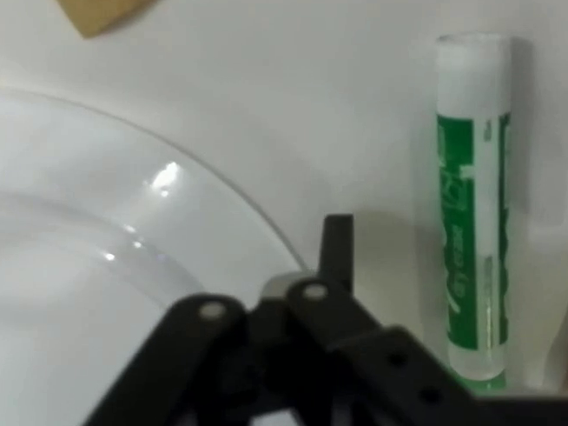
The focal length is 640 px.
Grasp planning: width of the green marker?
about 1.7 centimeters
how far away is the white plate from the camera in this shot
about 16.1 centimeters
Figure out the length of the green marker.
about 9.7 centimeters
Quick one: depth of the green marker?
about 15.2 centimeters
